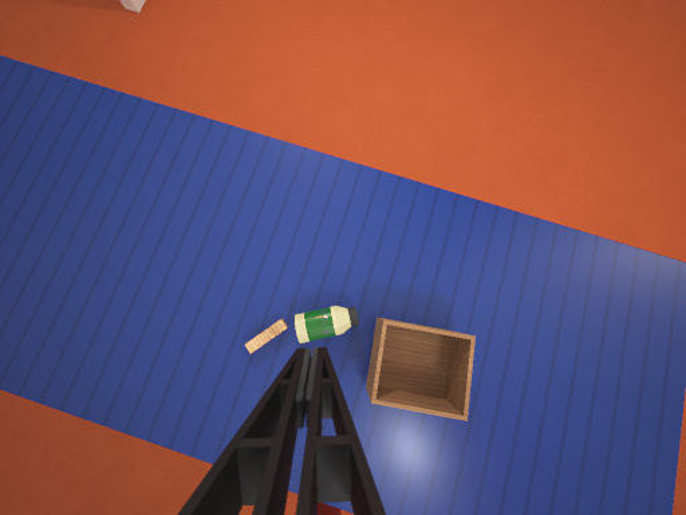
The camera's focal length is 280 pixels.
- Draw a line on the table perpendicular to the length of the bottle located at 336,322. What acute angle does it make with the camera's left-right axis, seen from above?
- Roughly 73 deg.
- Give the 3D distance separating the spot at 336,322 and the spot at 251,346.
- Roughly 14.3 cm.
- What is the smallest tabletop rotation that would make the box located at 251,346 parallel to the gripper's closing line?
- Roughly 34 deg.
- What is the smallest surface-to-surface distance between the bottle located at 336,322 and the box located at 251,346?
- Roughly 1.8 cm.
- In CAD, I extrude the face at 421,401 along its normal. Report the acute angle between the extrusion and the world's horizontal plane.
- Roughly 1 deg.
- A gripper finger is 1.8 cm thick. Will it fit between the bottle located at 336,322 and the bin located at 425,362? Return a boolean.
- True
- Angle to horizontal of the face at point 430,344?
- Roughly 0 deg.
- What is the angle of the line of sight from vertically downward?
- Roughly 9 deg.
